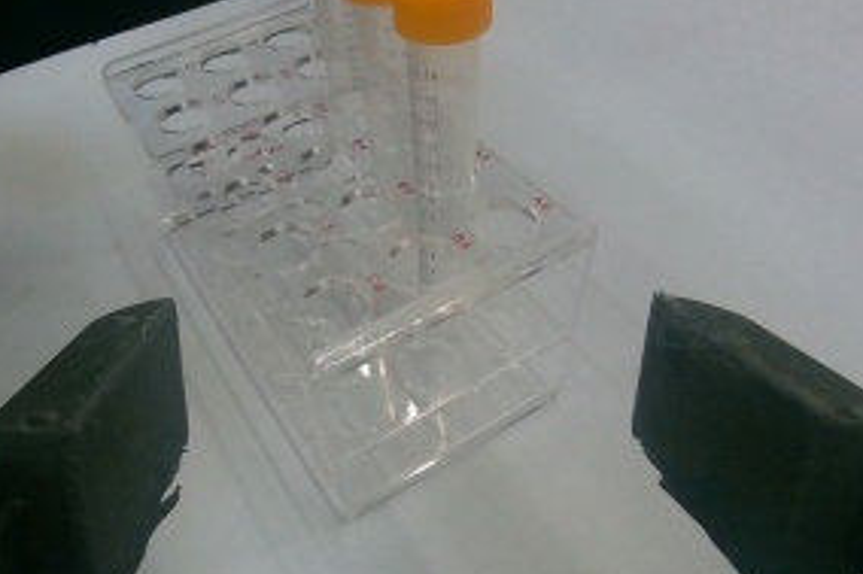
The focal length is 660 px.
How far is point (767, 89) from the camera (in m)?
0.30
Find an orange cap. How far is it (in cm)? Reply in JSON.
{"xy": [442, 16], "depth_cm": 13.4}
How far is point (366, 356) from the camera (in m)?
0.14
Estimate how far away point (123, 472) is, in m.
0.08
